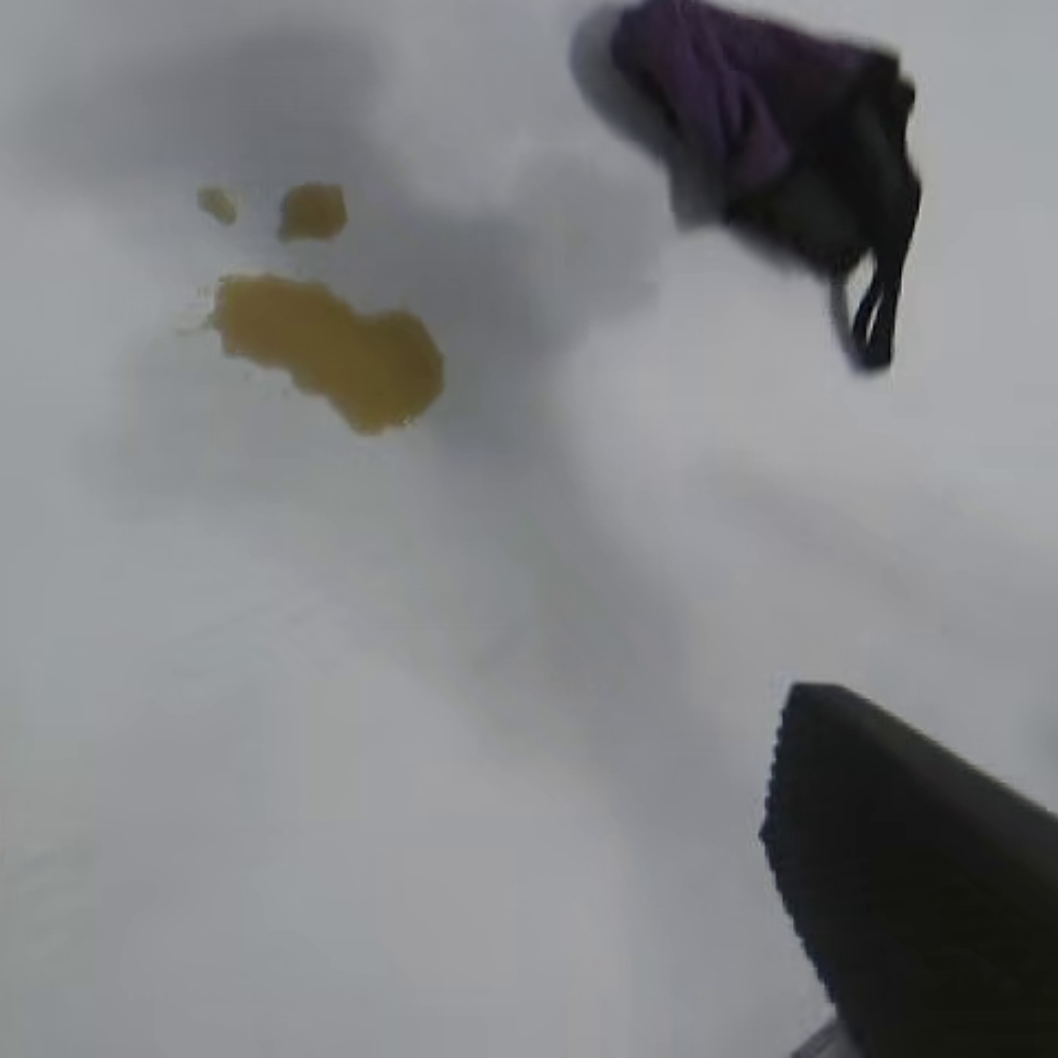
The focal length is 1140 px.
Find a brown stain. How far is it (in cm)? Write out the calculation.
Location: (329, 351)
Opposite edges: (219, 290), (435, 398)
Size in pixels = √((435 - 219)² + (398 - 290)²) = 241 px
Actual size ≈ 7.4 cm
Distance = focal length × actual size / size in pixels = 1140 × 7.4 / 241 = 35.0 cm
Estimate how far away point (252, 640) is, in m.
0.335
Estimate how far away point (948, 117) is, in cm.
42.5
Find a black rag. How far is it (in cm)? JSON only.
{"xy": [785, 133], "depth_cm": 36.3}
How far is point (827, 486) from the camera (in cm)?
39.9
